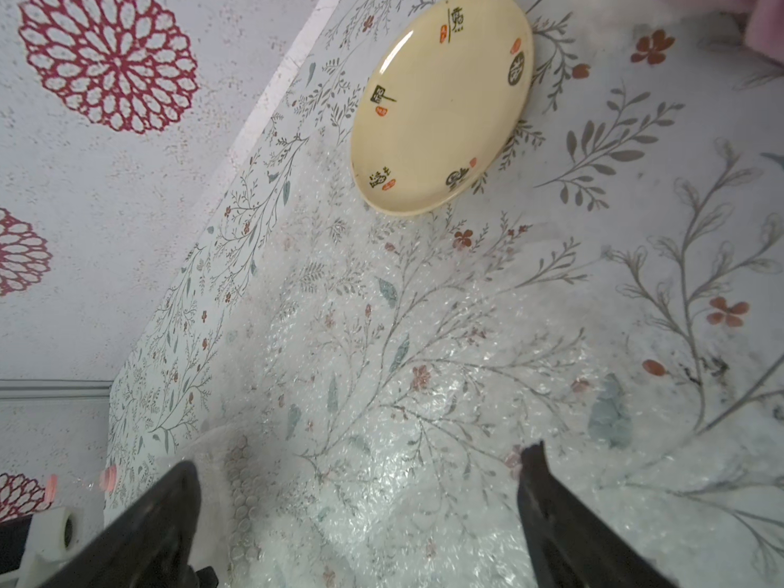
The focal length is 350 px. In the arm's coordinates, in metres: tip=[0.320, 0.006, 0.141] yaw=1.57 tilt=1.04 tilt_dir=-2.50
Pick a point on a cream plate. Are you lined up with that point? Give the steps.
Cream plate: pixel (446, 90)
Where the gripper would land if lowered vertically: (542, 446)
Offset right in the image ≈ -0.034 m
Offset up in the image ≈ 0.231 m
Image right, in the arm's axes = (cos(yaw), sin(yaw)) = (cos(1.57), sin(1.57)) = (0.001, 1.000)
Image up, in the arm's axes = (-sin(yaw), cos(yaw)) = (-1.000, 0.001)
Move = offset right * image right + offset up * image up = -0.034 * (0.001, 1.000) + 0.231 * (-1.000, 0.001) = (-0.231, -0.034) m
Goal = tip + move = (0.320, 0.006) + (-0.231, -0.034) = (0.089, -0.028) m
Distance to move = sqrt((-0.231)^2 + (-0.034)^2) = 0.233 m
Lined up (within 0.02 m)? 0.233 >= 0.02, so no
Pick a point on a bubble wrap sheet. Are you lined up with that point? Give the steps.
Bubble wrap sheet: pixel (369, 350)
Where the gripper would land if lowered vertically: (542, 446)
Offset right in the image ≈ -0.121 m
Offset up in the image ≈ 0.056 m
Image right, in the arm's axes = (cos(yaw), sin(yaw)) = (cos(1.57), sin(1.57)) = (0.001, 1.000)
Image up, in the arm's axes = (-sin(yaw), cos(yaw)) = (-1.000, 0.001)
Move = offset right * image right + offset up * image up = -0.121 * (0.001, 1.000) + 0.056 * (-1.000, 0.001) = (-0.056, -0.121) m
Goal = tip + move = (0.320, 0.006) + (-0.056, -0.121) = (0.264, -0.115) m
Distance to move = sqrt((-0.056)^2 + (-0.121)^2) = 0.133 m
Lined up (within 0.02 m)? 0.133 >= 0.02, so no
